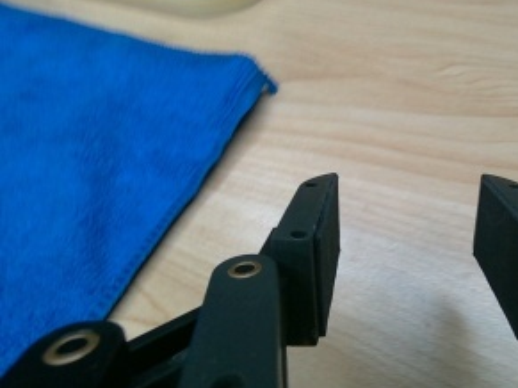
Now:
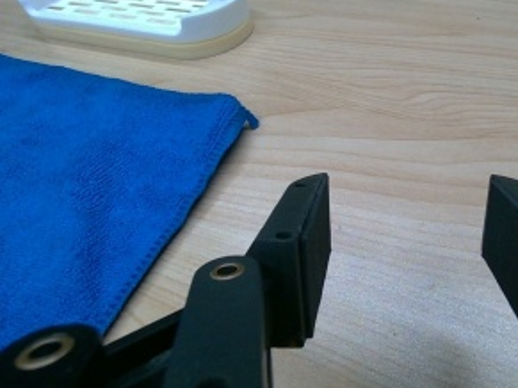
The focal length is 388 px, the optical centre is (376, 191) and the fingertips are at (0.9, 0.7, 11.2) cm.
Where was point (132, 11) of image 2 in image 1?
out of view
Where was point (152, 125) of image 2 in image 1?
[161, 85]
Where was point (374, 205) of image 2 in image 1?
[404, 183]
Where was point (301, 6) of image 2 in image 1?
out of view
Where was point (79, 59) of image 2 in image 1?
[81, 9]
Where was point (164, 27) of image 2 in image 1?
out of view
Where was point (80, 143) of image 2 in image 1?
[84, 101]
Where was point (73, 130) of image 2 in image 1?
[76, 87]
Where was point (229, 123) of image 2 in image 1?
[246, 88]
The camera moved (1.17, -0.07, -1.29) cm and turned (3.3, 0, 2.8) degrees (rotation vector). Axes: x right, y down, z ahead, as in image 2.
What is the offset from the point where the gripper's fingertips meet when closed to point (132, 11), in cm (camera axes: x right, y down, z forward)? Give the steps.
Same point in image 1: out of view, so can't triangulate
Estimated depth ≈ 26.4 cm
Right of the camera ≈ -16.8 cm
Down from the camera ≈ -12.4 cm
Offset = (right, down, depth) - fingertips = (-16.8, -12.4, 26.4) - (0.9, 0.7, 11.2) = (-17.7, -13.1, 15.2) cm
Between the fingers? no
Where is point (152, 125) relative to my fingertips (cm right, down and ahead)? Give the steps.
Same point in image 1: (161, 85)
Lens distortion: small
Corrected for the turn = (161, 85) rotated by (-3.3, 0, -2.8) degrees = (160, 119)
Disparity in x = 160 - 152 = 8 px, too small to triangulate
Estimated depth ≈ 19.4 cm
Right of the camera = (x - centre x) × depth / focal length = (152 - 376) × 19.4 / 388 = -11.2 cm
Down from the camera = (y - centre y) × depth / focal length = (125 - 191) × 19.4 / 388 = -3.3 cm
Offset = (right, down, depth) - fingertips = (-11.2, -3.3, 19.4) - (0.9, 0.7, 11.2) = (-12.1, -4.0, 8.2) cm
Between the fingers? no
